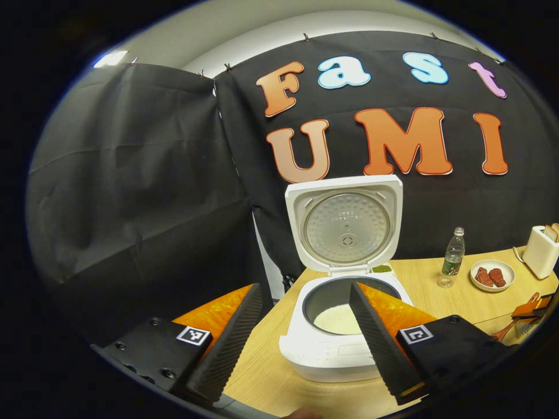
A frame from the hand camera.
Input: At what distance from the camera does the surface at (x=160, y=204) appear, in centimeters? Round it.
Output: 62 centimeters
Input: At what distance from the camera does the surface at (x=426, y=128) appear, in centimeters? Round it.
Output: 45 centimeters
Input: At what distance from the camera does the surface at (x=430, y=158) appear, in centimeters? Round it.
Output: 48 centimeters
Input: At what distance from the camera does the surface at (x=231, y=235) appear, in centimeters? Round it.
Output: 94 centimeters
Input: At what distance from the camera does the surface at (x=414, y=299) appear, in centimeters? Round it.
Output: 38 centimeters
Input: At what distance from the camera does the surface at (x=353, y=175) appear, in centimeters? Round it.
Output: 69 centimeters
